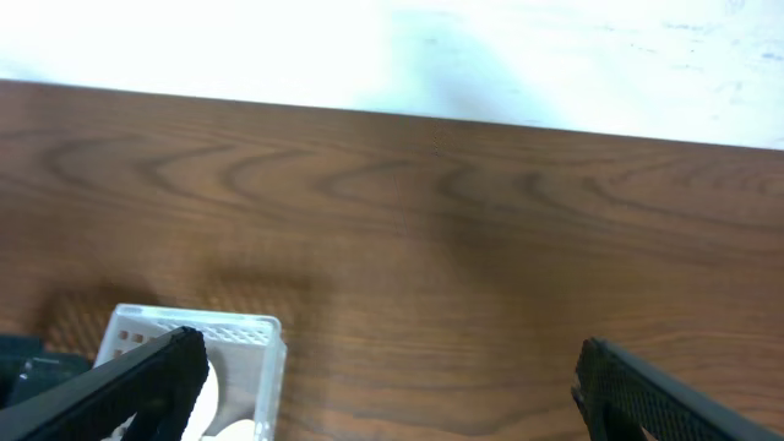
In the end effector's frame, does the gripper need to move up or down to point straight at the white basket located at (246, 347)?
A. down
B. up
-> A
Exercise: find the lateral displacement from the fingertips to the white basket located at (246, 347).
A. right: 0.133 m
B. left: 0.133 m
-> B
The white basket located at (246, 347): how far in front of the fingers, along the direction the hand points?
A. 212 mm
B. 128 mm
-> A
